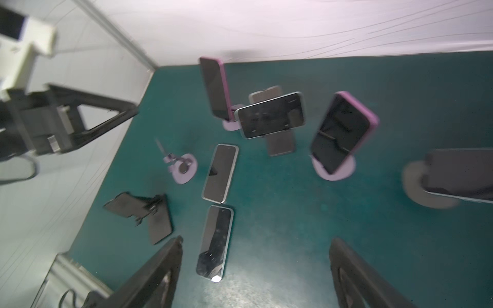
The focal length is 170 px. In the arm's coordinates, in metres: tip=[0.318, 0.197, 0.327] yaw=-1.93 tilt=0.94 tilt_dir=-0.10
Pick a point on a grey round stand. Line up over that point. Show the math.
Grey round stand: pixel (416, 186)
Spot straight below the gripper: (303, 236)
Offset right in the picture ≈ 0.219 m
Offset up in the picture ≈ 0.078 m
Picture right, in the arm's axes = (cos(yaw), sin(yaw)) = (cos(-1.93), sin(-1.93)) = (-0.352, -0.936)
Picture up, in the arm's axes = (-sin(yaw), cos(yaw)) = (0.936, -0.352)
Move = offset right * picture right + offset up * picture up = 0.219 * (-0.352, -0.936) + 0.078 * (0.936, -0.352) = (-0.004, -0.232) m
Target = tip + move = (0.318, 0.197) + (-0.004, -0.232) = (0.314, -0.035) m
Length of the move = sqrt((-0.004)^2 + (-0.232)^2) = 0.232 m
Lined up already (within 0.02 m)? 0.232 >= 0.02, so no
